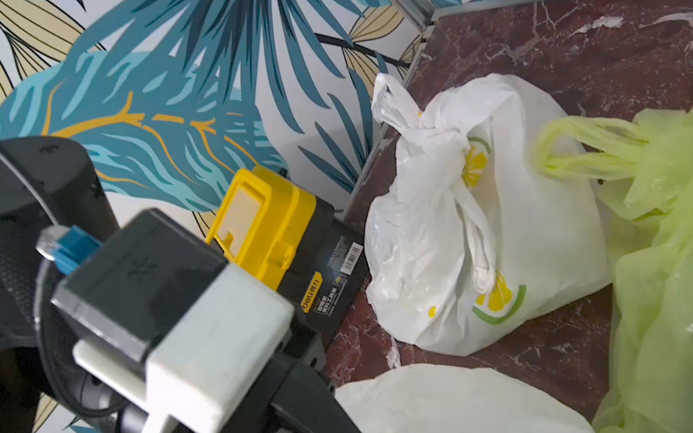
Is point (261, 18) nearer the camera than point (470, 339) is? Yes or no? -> no
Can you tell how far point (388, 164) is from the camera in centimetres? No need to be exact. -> About 64 cm.
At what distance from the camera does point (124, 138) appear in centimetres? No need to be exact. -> Point (124, 138) sits about 58 cm away.
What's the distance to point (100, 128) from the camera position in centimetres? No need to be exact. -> That's 56 cm.
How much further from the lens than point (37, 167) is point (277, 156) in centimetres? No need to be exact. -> 52 cm more distance.
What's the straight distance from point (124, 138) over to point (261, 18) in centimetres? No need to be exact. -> Just about 25 cm.
